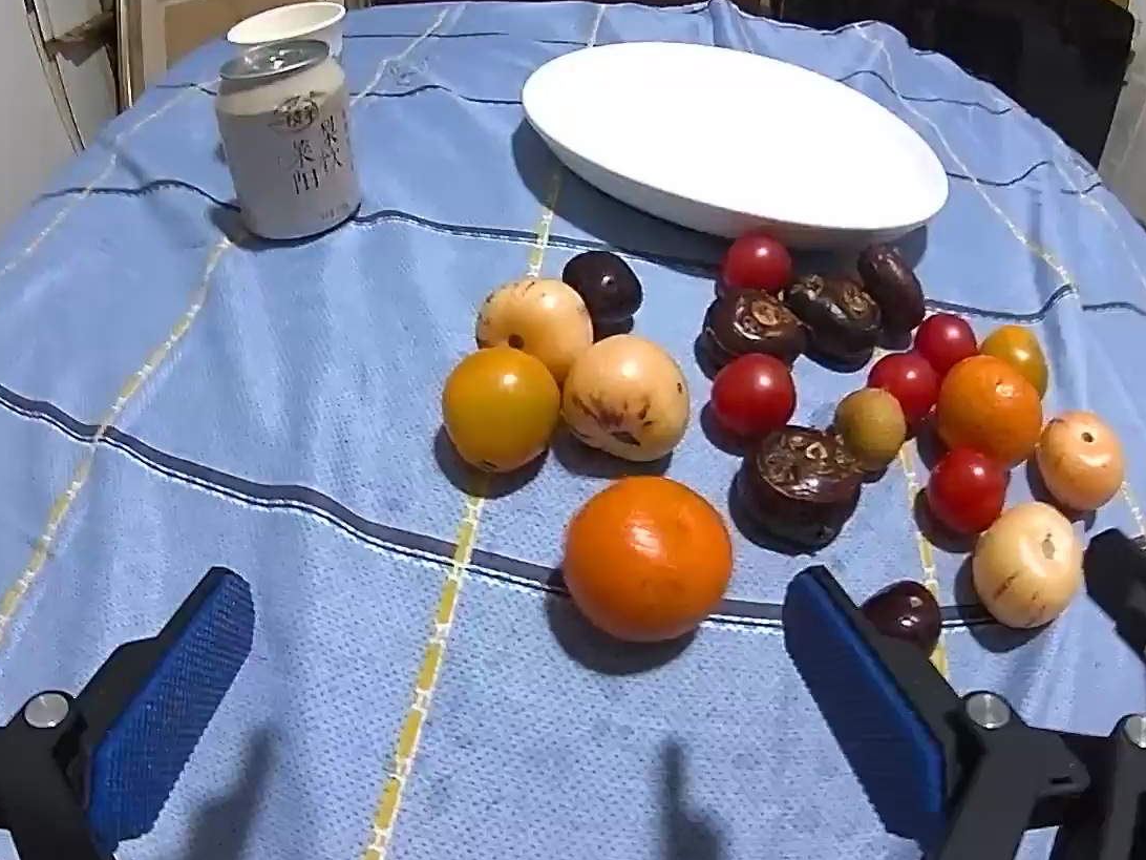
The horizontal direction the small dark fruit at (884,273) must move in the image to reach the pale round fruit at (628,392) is left.
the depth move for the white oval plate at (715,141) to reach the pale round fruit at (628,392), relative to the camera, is closer
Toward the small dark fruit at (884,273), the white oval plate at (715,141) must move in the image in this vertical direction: down.
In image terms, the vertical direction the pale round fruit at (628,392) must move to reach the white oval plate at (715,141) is up.
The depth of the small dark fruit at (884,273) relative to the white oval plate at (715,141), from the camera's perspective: closer.
